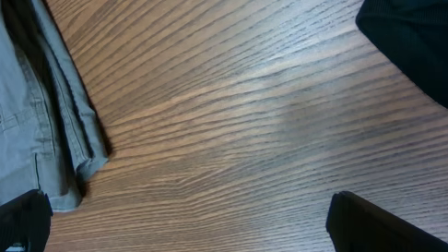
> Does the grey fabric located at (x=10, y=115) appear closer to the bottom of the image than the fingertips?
No.
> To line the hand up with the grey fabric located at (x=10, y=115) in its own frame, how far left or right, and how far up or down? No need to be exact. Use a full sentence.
To center the grey fabric located at (x=10, y=115) on the tool axis, the gripper moves 20 centimetres to the left and 9 centimetres down.
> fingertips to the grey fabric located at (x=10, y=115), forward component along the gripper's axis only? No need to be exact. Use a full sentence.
For the fingertips to be even with the grey fabric located at (x=10, y=115), the arm must advance 22 centimetres.
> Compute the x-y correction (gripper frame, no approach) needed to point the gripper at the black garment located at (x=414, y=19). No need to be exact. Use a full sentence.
The alignment correction needed for the black garment located at (x=414, y=19) in the tool frame is 13 centimetres to the right and 4 centimetres up.
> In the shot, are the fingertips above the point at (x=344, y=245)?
Yes.
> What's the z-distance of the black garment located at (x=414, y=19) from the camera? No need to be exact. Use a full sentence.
The range from the camera to the black garment located at (x=414, y=19) is 18 centimetres.
